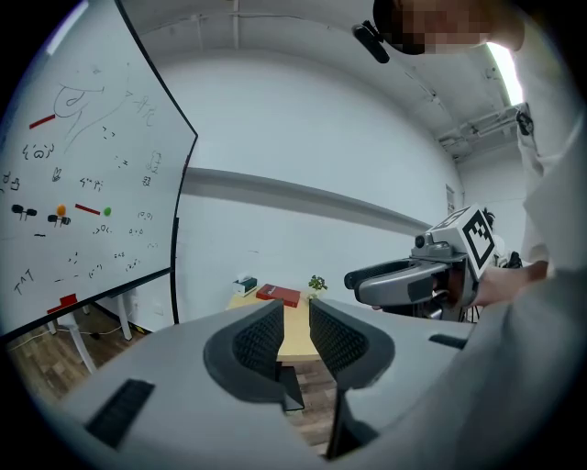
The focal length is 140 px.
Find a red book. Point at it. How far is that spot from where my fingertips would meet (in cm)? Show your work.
Where the fingertips would meet: at (304, 297), depth ≈ 11.0 cm
Red book: at (268, 293), depth ≈ 78.3 cm
Ahead = object depth − fingertip depth = 78.3 − 11.0 = 67.3 cm
Right of the fingertips ≈ -16.9 cm
Down from the fingertips ≈ 30.3 cm
Distance = √(ahead² + right² + down²) = √(67.3² + (-16.9)² + 30.3²) = 75.7 cm
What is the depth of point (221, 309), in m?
0.900
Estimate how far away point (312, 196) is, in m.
1.034
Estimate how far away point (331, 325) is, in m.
0.078
